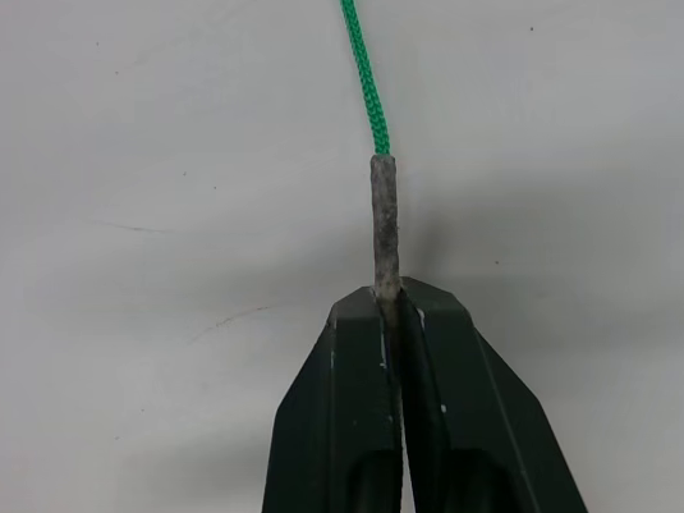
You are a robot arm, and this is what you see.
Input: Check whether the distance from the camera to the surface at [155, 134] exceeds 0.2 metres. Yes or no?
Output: No
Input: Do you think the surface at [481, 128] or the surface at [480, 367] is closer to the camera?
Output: surface at [480, 367]
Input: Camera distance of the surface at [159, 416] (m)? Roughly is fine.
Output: 0.11
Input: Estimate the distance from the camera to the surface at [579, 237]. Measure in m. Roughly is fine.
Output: 0.10
